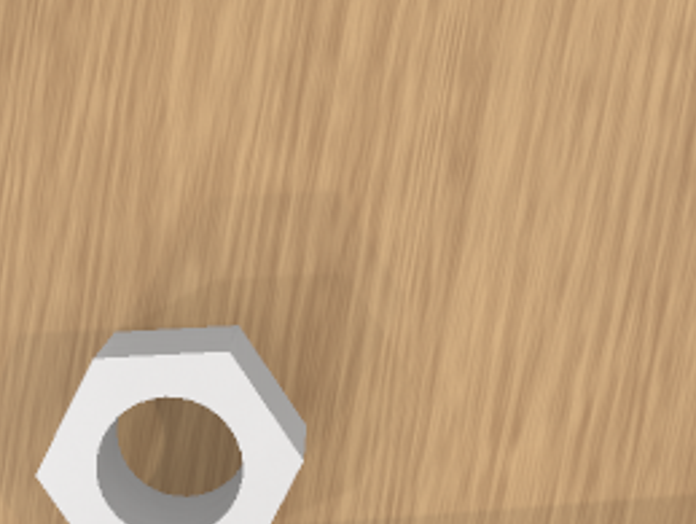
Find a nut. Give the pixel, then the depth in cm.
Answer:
(151, 517), 22.5 cm

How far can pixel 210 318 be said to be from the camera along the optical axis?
23.2 cm

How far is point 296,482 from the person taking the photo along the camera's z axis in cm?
23.7

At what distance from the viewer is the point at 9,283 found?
0.231 meters

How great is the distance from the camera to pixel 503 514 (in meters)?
0.238

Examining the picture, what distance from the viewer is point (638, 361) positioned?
0.234 meters

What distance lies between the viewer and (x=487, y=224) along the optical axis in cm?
23.0

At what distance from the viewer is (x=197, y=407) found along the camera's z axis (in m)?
0.235
